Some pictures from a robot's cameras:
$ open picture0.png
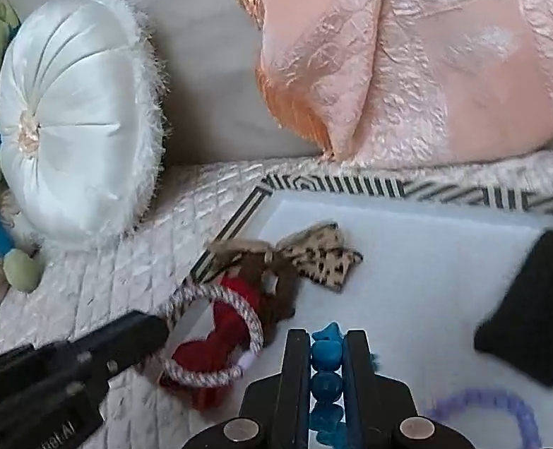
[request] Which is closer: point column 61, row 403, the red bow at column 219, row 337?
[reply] Point column 61, row 403
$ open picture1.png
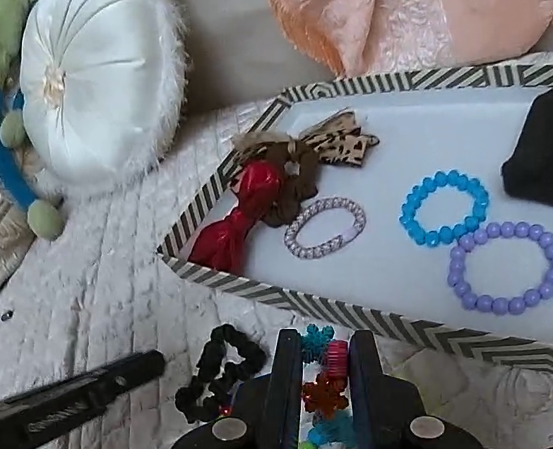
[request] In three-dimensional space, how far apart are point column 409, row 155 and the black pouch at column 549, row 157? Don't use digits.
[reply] Five inches
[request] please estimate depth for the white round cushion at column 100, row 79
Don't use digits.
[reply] Twenty inches
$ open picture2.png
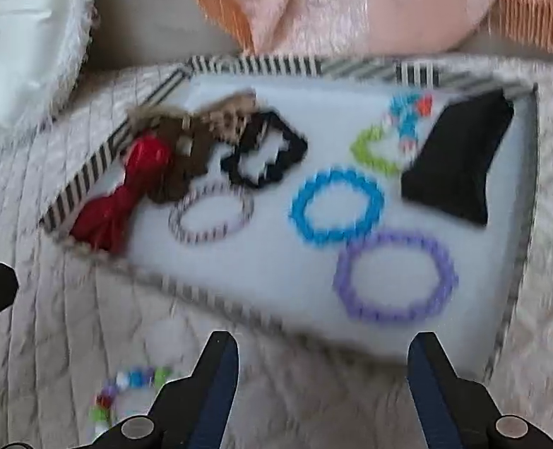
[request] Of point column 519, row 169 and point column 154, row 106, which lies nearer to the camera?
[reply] Point column 519, row 169
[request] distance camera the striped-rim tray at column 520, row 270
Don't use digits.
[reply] Seven inches
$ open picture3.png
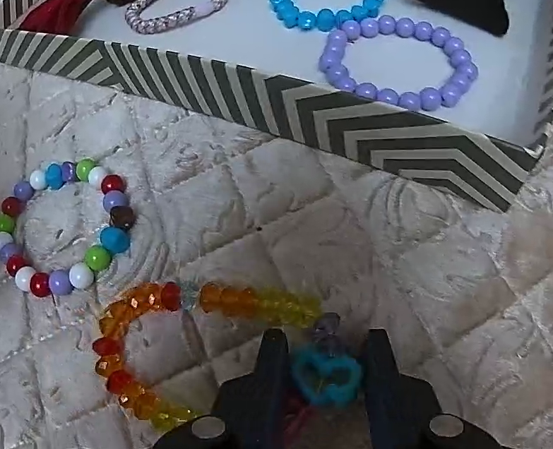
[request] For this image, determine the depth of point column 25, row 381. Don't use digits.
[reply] Five inches
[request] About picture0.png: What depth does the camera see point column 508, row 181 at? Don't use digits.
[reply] Thirteen inches
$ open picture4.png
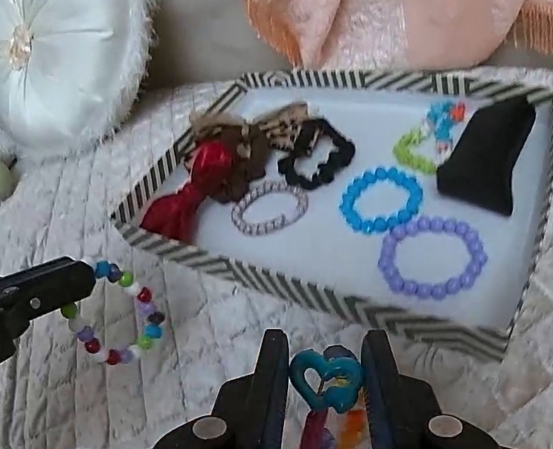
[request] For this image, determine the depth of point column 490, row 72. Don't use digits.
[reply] Sixteen inches
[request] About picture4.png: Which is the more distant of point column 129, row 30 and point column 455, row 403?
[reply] Point column 129, row 30
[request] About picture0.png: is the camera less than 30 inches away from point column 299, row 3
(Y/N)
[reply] Y
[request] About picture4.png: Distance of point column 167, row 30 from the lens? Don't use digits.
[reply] Twenty-four inches
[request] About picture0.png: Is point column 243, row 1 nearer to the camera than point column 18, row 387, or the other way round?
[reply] Point column 18, row 387
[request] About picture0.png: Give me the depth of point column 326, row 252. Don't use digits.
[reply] Thirteen inches
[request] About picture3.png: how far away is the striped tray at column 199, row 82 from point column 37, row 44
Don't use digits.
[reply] Five inches
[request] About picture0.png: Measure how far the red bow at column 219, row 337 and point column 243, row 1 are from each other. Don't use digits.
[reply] Thirteen inches
